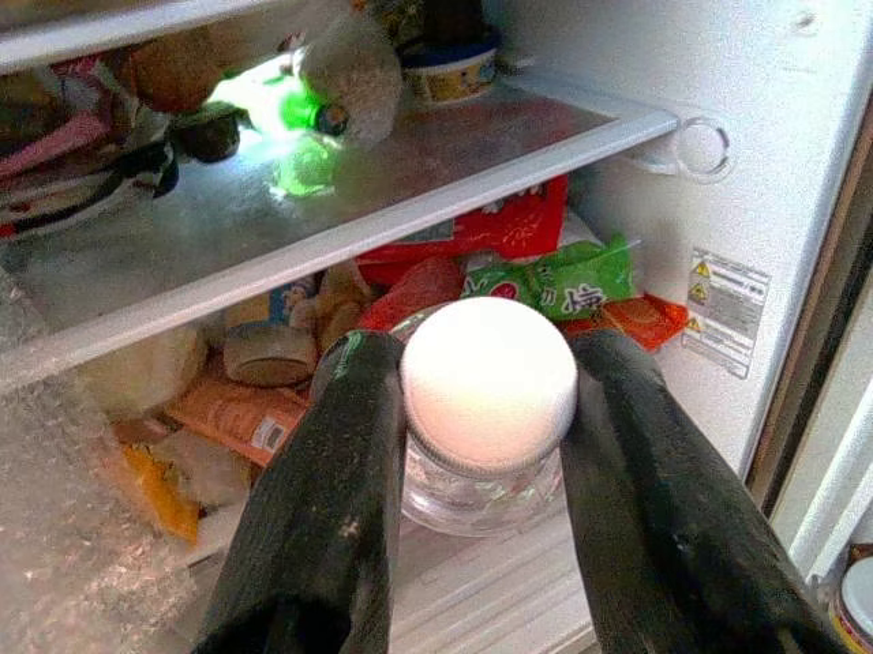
What does the white lid at pixel x=486, y=367 measure across?
0.027 m
